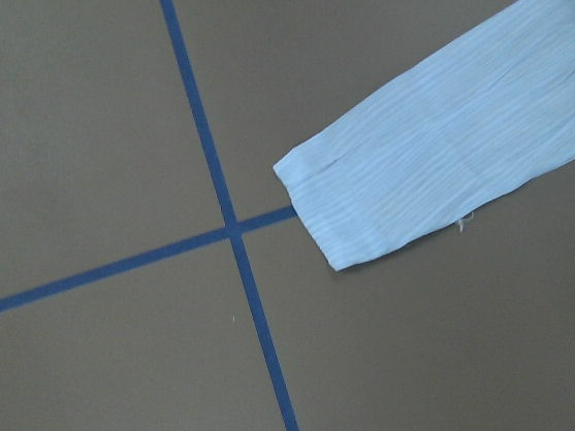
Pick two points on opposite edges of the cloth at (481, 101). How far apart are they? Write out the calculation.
Actual span ≈ 12.7 cm
Endpoints: (446, 46), (530, 179)
Span in pixels = √((530 − 446)² + (179 − 46)²) = 157 px
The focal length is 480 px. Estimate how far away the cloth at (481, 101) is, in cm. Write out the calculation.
Distance from the camera = focal length × actual span ÷ span in pixels = 480 × 12.7 ÷ 157 = 38.8 cm
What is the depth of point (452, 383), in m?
0.384
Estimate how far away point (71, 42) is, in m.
0.398
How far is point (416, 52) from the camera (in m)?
0.393
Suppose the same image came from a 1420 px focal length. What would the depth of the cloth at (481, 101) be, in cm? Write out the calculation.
Distance from the camera = focal length × actual span ÷ span in pixels = 1420 × 12.7 ÷ 157 = 114.9 cm
